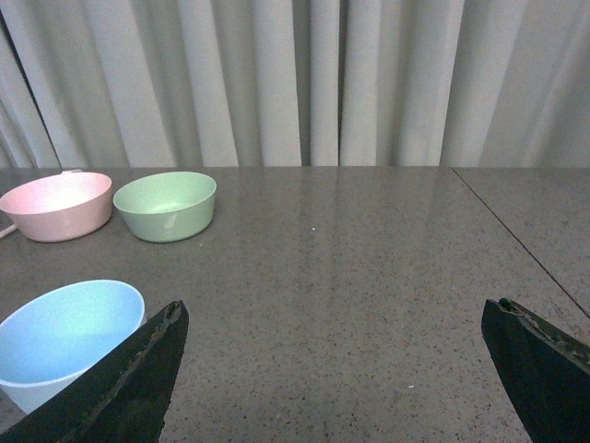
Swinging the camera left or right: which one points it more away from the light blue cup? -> right
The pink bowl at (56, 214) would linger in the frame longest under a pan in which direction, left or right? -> left
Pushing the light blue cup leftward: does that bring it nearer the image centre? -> no
